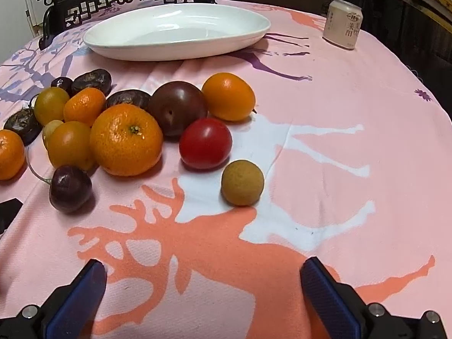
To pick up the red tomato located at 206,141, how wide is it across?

Best guess: 3.0 cm.

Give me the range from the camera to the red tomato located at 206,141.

That's 12.9 cm.

